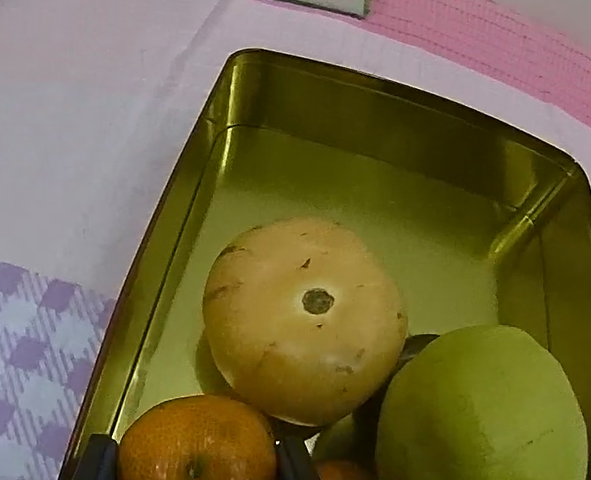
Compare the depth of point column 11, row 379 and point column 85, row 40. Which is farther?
point column 85, row 40
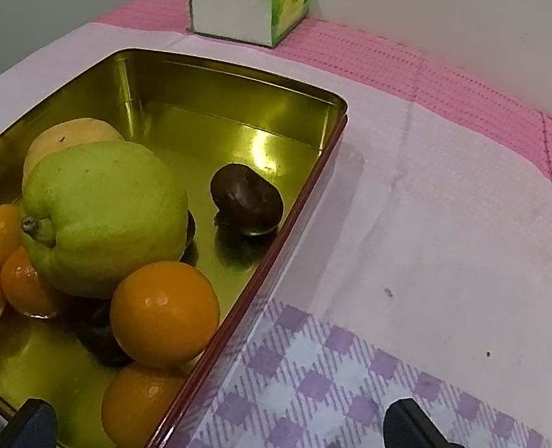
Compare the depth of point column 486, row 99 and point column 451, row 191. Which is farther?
point column 486, row 99
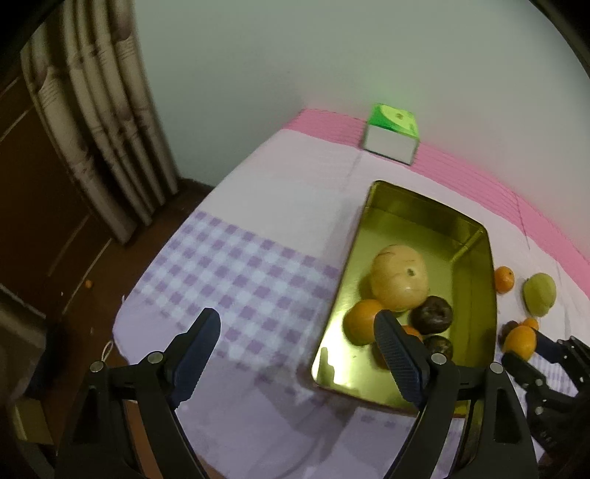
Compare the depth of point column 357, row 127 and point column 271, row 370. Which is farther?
point column 357, row 127
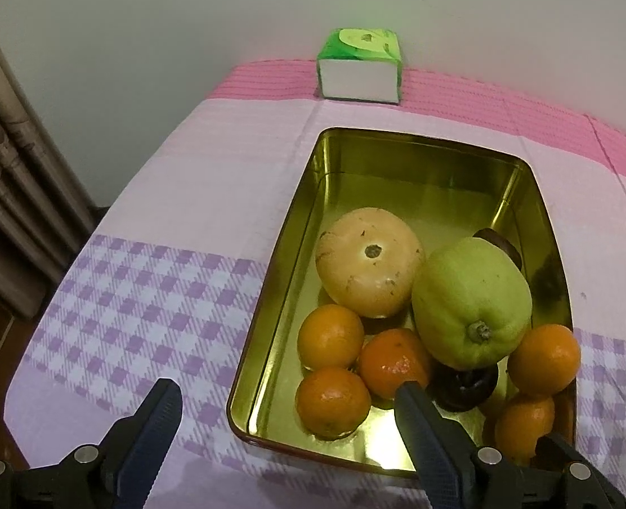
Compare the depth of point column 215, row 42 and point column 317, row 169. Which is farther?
point column 215, row 42
